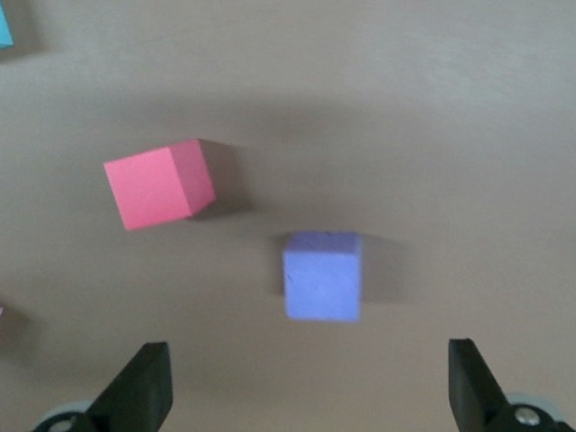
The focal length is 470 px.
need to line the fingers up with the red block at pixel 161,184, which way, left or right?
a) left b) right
a
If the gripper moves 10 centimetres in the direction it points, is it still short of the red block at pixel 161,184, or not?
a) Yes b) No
a
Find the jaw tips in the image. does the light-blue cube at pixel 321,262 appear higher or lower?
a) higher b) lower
a
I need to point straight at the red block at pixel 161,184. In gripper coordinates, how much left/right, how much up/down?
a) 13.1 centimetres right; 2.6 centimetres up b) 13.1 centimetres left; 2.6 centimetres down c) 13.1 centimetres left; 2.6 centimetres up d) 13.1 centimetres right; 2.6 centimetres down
c
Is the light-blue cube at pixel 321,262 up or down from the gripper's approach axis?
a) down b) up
a
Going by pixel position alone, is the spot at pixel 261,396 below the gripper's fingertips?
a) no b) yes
b
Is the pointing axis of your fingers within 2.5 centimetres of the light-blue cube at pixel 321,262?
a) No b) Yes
a
